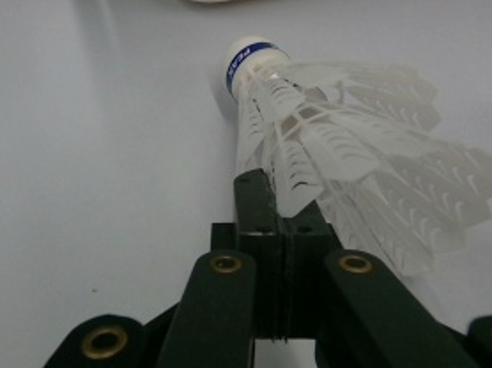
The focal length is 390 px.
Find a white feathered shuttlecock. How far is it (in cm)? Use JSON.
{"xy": [338, 117], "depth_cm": 9.8}
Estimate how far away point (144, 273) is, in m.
0.12
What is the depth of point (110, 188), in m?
0.14
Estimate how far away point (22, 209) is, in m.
0.14
